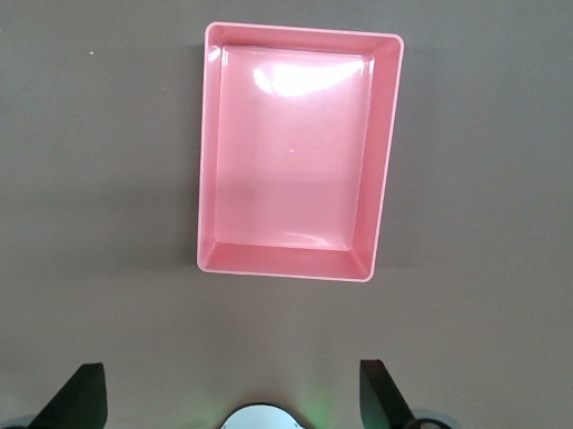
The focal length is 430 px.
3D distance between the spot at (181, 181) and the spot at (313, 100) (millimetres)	232
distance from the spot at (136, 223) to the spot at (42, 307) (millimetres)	226
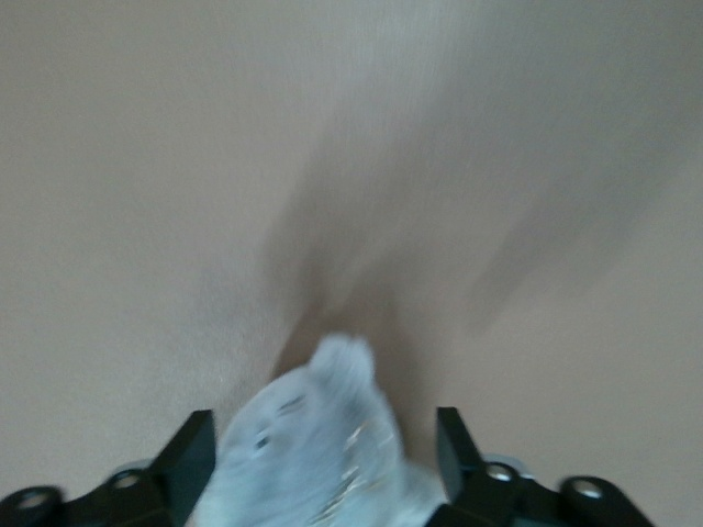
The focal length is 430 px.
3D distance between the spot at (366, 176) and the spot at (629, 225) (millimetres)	124
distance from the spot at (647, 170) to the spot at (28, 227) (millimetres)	287
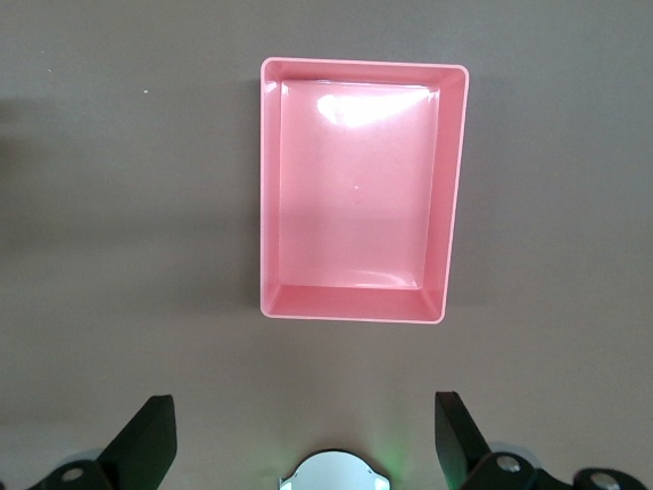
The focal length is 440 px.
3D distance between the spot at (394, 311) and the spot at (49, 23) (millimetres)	607
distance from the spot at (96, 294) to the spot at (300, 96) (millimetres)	438
